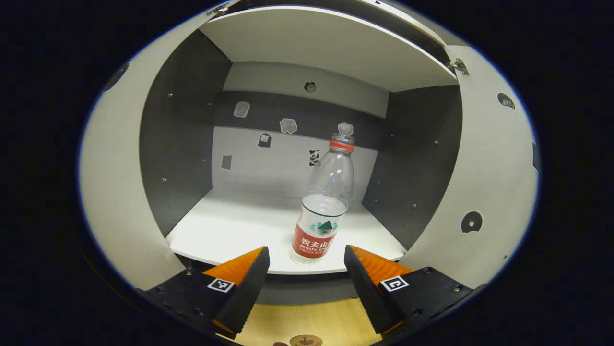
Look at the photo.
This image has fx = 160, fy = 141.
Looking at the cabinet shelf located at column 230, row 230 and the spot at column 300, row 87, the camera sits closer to the cabinet shelf located at column 230, row 230.
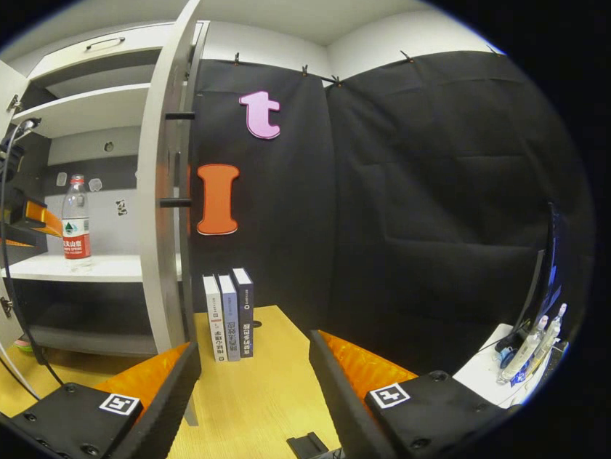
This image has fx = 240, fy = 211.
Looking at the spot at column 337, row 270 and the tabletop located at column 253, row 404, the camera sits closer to the tabletop located at column 253, row 404.
